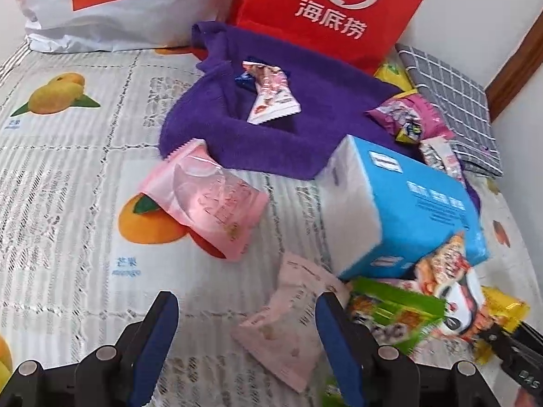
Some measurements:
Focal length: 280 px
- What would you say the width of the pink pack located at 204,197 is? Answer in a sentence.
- It measures about 1.6 inches.
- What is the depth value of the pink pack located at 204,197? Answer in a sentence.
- I'd estimate 6.6 inches.
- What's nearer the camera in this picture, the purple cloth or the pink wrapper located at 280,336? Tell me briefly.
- The pink wrapper, I think.
